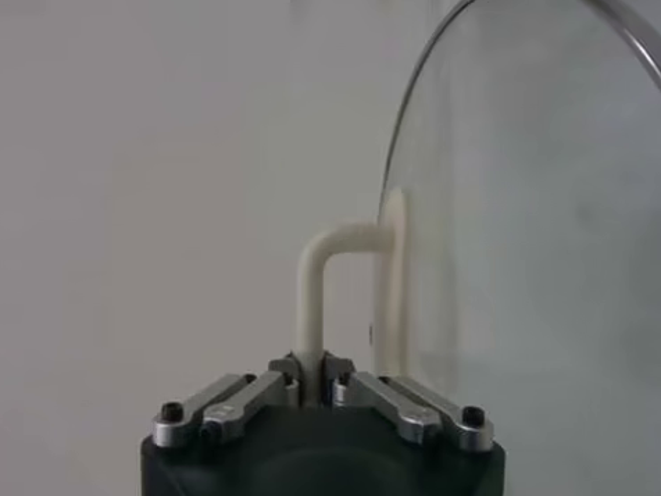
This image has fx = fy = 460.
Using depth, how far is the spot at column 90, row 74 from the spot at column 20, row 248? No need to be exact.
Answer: 9 inches
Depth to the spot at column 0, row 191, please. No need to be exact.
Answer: 21 inches
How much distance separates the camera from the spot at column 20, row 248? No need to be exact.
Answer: 21 inches
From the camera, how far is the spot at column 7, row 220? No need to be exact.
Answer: 21 inches
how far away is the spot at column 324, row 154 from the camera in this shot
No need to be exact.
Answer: 22 inches
